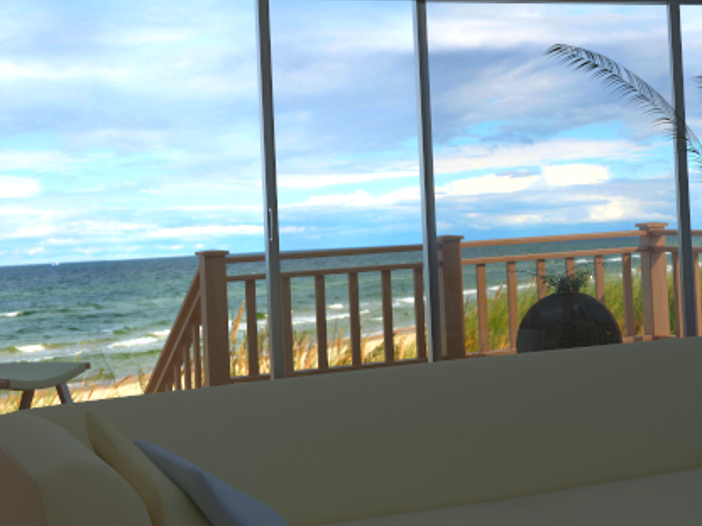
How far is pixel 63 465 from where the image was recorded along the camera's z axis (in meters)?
2.89

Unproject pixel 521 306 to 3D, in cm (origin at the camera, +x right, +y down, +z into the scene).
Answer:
(76, 20, 666)

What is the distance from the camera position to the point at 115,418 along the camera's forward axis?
3634 millimetres

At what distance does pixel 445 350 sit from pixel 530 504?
2852mm

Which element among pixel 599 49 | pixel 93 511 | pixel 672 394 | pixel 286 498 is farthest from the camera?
pixel 599 49

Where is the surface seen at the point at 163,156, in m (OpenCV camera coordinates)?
(-1.56, -0.90, 12.69)

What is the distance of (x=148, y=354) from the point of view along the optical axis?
41.8 feet

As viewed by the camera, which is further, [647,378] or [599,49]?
[599,49]

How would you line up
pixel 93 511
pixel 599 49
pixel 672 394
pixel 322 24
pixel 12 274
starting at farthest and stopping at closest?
pixel 12 274 > pixel 599 49 > pixel 322 24 > pixel 672 394 > pixel 93 511

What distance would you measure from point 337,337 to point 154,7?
272 inches

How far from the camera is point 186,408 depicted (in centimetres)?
370

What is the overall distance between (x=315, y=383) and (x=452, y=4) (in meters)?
3.06

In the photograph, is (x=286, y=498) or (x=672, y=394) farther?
(x=672, y=394)

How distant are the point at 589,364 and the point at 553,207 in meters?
2.69

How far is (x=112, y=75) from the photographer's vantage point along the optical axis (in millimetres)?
12580

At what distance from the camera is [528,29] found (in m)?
6.64

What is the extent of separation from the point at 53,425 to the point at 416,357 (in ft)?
10.6

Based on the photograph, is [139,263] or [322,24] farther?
[139,263]

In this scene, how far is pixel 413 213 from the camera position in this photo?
647 cm

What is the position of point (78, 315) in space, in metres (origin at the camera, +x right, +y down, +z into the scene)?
(-2.21, 0.41, 12.58)

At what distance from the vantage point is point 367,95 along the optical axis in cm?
638

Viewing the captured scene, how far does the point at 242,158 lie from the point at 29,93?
1.80 m

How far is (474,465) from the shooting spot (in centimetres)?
383
